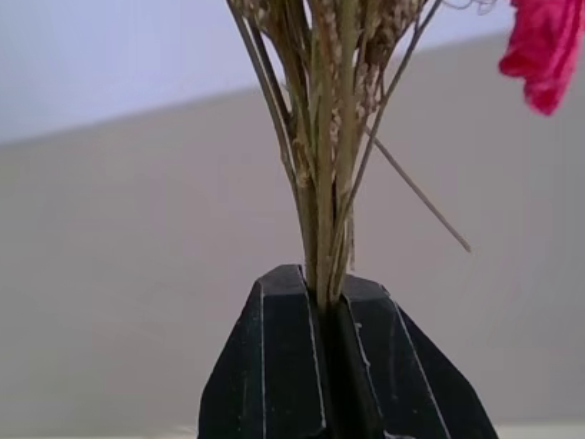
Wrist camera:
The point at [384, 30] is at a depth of 7.9 cm.
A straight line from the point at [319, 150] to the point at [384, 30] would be 1.9 cm long.
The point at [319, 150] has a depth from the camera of 8.1 cm.
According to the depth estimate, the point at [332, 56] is 7.8 cm from the camera.
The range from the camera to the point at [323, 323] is 8.3 cm.
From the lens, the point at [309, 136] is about 8.1 cm away.
